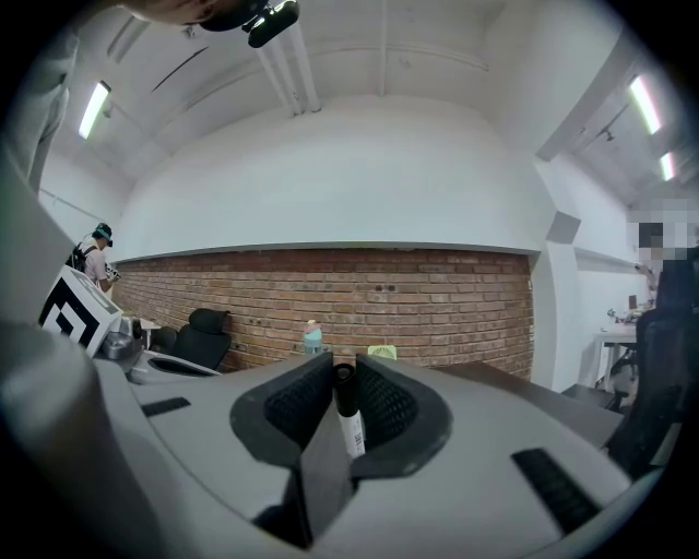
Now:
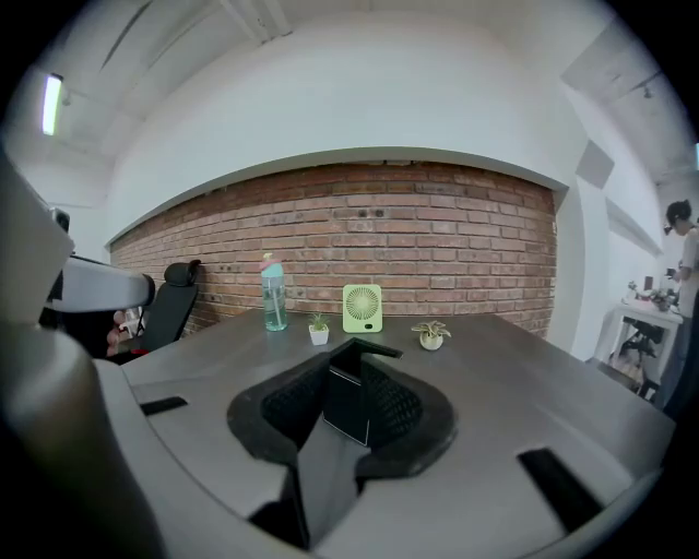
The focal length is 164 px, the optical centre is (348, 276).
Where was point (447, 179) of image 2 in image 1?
[442, 260]
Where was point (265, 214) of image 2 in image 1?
[298, 281]
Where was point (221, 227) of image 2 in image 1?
[253, 285]
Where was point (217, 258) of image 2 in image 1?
[247, 311]
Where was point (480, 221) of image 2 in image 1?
[467, 290]
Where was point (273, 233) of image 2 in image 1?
[304, 297]
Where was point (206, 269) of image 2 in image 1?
[234, 319]
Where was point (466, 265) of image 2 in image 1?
[458, 326]
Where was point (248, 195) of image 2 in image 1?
[282, 262]
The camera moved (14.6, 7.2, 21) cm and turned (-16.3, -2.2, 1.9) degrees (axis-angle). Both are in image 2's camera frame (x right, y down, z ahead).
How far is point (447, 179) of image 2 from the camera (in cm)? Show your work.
In image 1: (442, 260)
Lens distortion: too large to triangulate
Estimated depth: about 61.6 cm
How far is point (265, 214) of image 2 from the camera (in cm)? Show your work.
In image 1: (298, 281)
Lens distortion: too large to triangulate
Estimated depth: about 74.9 cm
